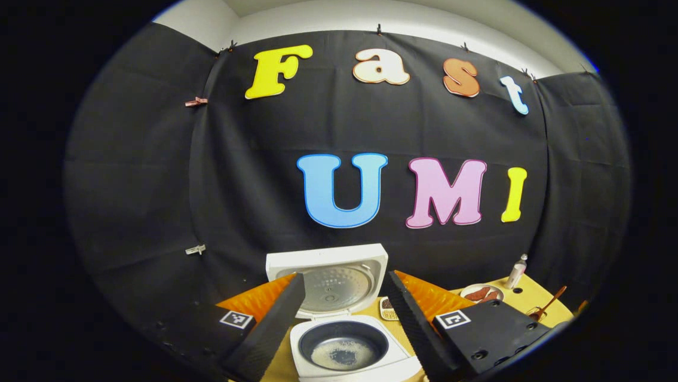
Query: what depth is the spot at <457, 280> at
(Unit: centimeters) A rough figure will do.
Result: 68 centimeters
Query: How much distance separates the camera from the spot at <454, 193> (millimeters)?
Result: 647 millimeters
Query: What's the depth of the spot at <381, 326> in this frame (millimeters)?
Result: 357 millimeters
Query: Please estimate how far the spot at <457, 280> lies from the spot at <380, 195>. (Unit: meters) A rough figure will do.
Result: 0.61 meters
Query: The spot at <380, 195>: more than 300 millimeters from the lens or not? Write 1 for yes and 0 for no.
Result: 1
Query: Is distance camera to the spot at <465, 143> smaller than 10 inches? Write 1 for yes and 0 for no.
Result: 0
